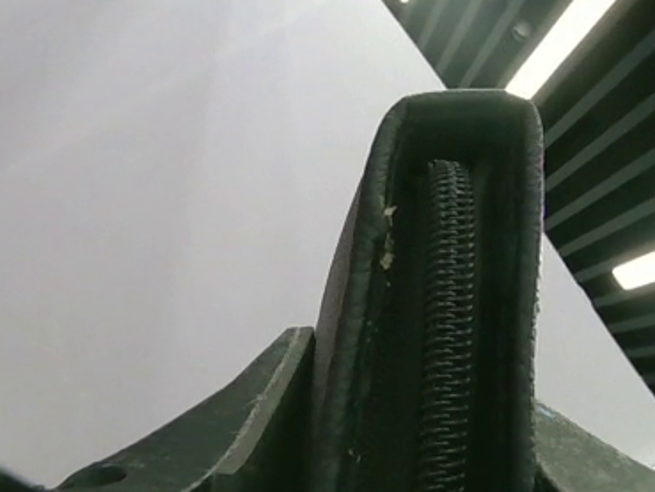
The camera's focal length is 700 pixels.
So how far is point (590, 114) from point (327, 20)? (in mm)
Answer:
1923
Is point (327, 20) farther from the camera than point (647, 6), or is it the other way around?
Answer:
point (647, 6)
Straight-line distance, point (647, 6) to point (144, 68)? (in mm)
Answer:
1768
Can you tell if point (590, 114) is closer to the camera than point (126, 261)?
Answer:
no
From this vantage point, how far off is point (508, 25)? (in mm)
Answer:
2632
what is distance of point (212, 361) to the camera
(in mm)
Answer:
850
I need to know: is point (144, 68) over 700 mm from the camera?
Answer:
yes
